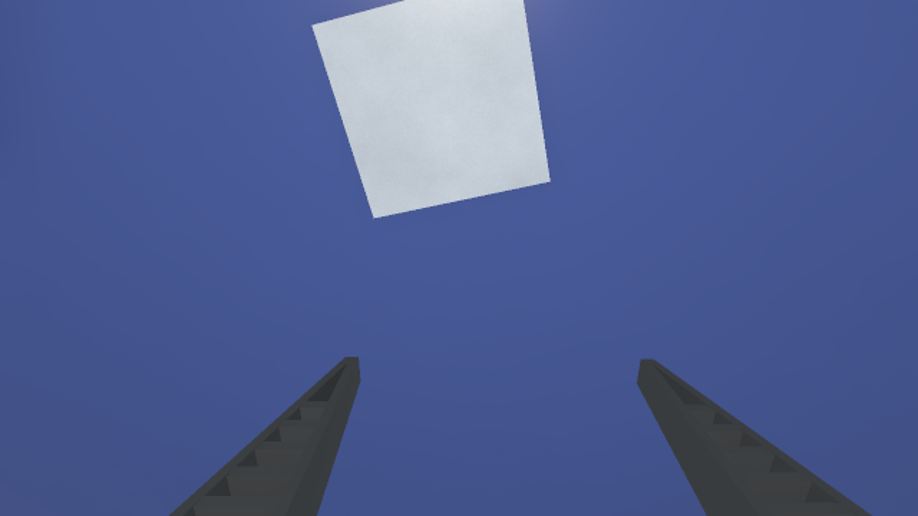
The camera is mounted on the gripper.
**what move, relative to the hand itself, reaches point (544,230)
Answer in a sentence.**
Move the gripper 32 millimetres to the right, 7 millimetres up and 119 millimetres forward.

**From the tips of the fingers, how far forward along the approach axis is the tile? Tell me briefly.**
Approx. 112 millimetres.

**How far does the TCP still need to travel forward to reach the level of point (257,168)? Tell me briefly.**
About 119 millimetres.

**how far left-right is point (257,168) relative to the hand
Tell me briefly.**
Approximately 114 millimetres to the left.

